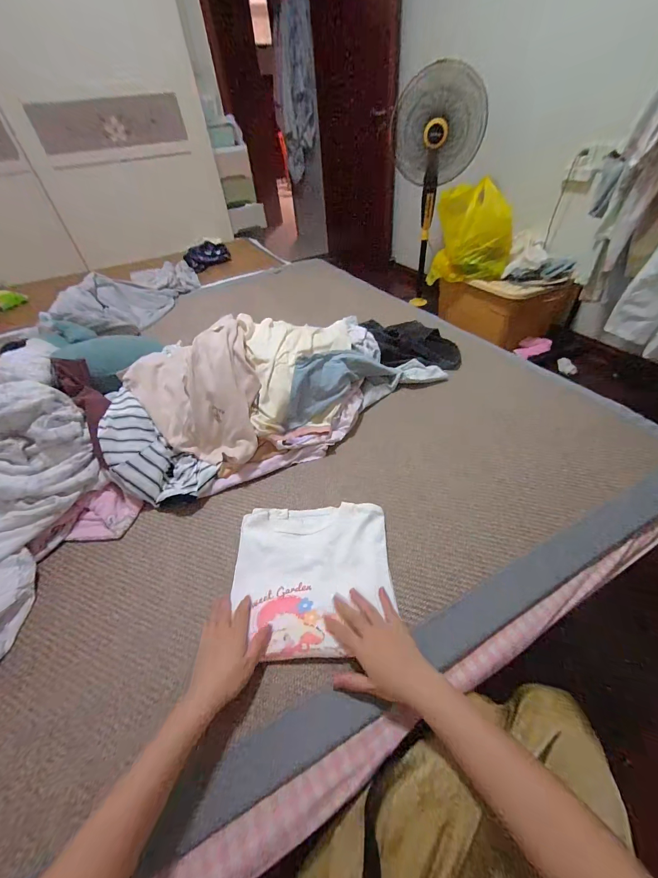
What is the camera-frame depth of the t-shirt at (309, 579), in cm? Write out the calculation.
Edge pixels: (230, 589), (393, 589)
Actual size across the view ≈ 26.7 cm
Size in pixels = 393 - 230 = 163 px
Focal length ≈ 330 px
Depth = focal length * actual size / size in pixels = 330 * 26.7 / 163 = 54.1 cm
